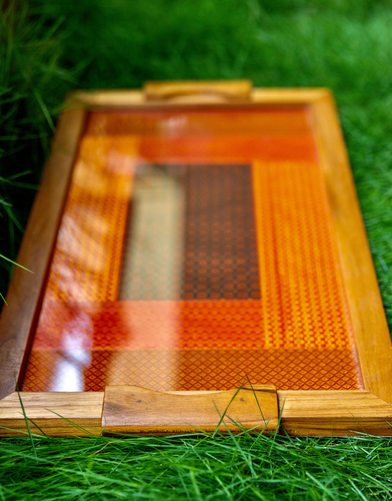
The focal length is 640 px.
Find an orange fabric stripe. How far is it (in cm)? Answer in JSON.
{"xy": [298, 258], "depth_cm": 56.8}
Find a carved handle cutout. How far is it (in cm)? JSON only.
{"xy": [198, 90], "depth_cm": 67.7}
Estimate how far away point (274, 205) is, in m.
0.60
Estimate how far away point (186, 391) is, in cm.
48.6
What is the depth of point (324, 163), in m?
0.62
